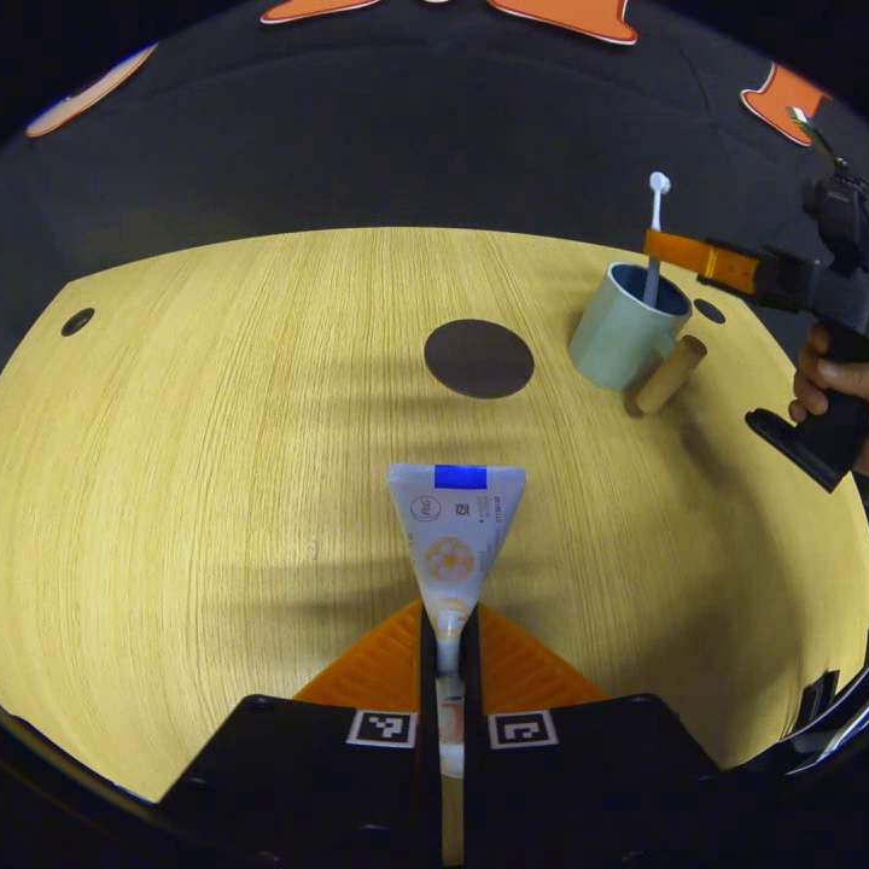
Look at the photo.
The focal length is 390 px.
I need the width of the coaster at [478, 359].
11.1 centimeters

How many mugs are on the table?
Just one

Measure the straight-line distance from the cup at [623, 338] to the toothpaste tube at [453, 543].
28.5 centimeters

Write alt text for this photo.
A gripper holds a white tube over a wooden table while another gripper holds a toothbrush at a pale green mug.

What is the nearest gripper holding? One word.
Tube

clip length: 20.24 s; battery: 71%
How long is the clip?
The clip is 20.24 s long.

